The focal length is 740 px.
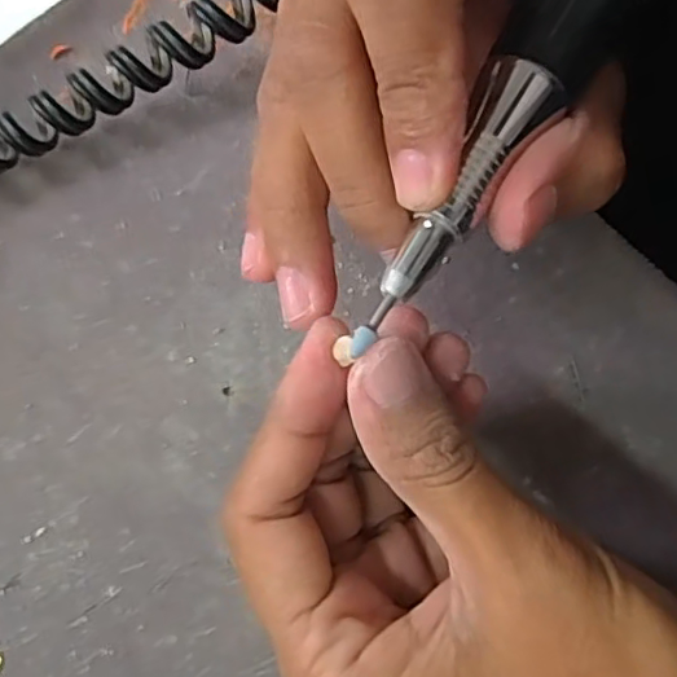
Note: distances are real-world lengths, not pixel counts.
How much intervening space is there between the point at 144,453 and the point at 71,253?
0.217 ft

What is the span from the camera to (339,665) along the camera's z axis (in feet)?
0.473

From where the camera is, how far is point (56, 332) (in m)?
0.220

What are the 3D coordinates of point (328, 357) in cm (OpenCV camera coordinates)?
(-0.2, 0.4, 15.1)

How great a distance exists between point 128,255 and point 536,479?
0.137m

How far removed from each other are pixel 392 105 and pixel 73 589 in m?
0.154

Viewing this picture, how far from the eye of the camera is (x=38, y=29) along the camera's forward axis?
23.8 centimetres

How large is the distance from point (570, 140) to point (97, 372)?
14.4 cm

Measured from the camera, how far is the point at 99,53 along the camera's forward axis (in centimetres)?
24.4

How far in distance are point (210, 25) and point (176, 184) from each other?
4.8cm

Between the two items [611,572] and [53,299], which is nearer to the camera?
[611,572]

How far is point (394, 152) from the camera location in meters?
0.143

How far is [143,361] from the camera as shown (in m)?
0.218

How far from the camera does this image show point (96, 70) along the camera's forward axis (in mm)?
245

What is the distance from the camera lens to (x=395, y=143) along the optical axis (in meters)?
0.143

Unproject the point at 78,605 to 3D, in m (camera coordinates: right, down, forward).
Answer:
(-0.072, 0.074, 0.202)

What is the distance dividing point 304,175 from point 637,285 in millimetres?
114

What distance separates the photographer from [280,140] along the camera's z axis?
6.25 inches

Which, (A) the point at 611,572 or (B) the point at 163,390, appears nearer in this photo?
(A) the point at 611,572

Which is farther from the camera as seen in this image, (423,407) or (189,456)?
(189,456)

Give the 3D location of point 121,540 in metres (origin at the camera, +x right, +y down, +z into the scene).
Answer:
(-0.061, 0.057, 0.206)
